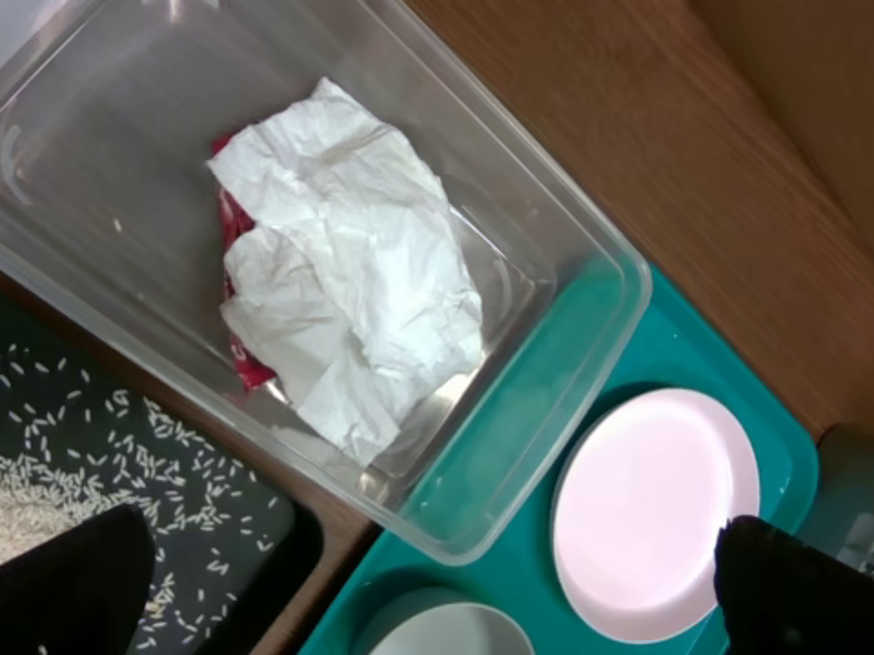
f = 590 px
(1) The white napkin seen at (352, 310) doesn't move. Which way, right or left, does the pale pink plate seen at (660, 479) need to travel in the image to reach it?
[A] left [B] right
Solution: A
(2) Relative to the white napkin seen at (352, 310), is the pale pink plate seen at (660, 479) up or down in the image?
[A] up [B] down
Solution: B
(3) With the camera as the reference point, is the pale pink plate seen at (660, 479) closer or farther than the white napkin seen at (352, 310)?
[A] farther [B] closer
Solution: A
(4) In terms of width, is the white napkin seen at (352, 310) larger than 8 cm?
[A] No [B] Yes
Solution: B
